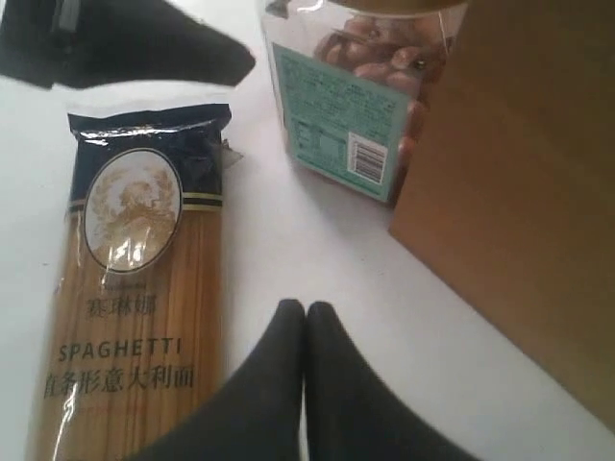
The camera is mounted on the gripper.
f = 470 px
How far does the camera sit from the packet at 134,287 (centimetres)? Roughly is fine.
Approximately 24 centimetres
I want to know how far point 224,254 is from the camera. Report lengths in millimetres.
Approximately 273 millimetres
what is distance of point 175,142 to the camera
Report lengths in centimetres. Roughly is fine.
Approximately 28 centimetres
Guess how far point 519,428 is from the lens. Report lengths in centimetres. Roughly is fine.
Approximately 23 centimetres
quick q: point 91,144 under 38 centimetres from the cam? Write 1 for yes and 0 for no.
1
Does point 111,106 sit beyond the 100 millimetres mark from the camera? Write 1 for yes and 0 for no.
1
